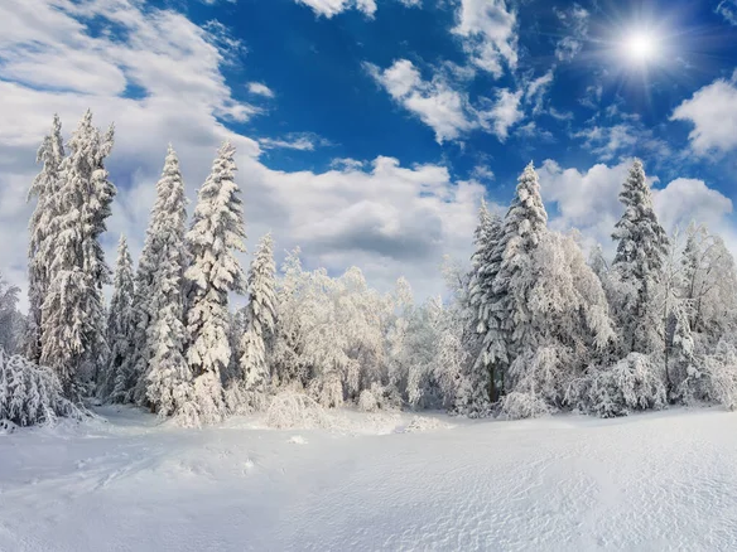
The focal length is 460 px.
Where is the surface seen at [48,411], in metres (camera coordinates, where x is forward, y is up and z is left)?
(15.01, -4.44, 10.47)

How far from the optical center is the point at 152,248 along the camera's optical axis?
26274mm

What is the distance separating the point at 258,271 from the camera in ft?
91.4

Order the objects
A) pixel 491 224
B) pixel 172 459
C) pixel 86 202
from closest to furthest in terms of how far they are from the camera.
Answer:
pixel 172 459 → pixel 86 202 → pixel 491 224

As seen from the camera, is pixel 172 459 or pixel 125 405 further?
pixel 125 405

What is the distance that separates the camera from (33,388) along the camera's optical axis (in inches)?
580

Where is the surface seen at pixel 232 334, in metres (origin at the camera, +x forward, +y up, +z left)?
(27.17, -3.47, 8.01)

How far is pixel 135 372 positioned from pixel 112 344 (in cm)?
345

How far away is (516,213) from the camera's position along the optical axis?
87.2 ft

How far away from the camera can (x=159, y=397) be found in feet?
71.9

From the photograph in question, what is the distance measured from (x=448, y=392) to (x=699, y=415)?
14.9 m

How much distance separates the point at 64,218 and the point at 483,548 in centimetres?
2055

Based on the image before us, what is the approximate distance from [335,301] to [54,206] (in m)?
17.6

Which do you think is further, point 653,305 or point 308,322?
point 308,322

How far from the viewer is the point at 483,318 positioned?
2688 cm

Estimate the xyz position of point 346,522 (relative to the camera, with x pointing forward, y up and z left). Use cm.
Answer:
(888, -475, 43)

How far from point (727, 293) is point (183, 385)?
88.4 feet

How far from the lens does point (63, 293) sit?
1901 centimetres

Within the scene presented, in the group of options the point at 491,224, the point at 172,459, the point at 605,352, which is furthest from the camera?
the point at 491,224

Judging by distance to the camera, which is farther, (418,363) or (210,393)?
(418,363)

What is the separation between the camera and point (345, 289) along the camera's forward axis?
32425mm

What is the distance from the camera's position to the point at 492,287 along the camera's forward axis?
27186 millimetres

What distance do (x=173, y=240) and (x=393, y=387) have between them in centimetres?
1704
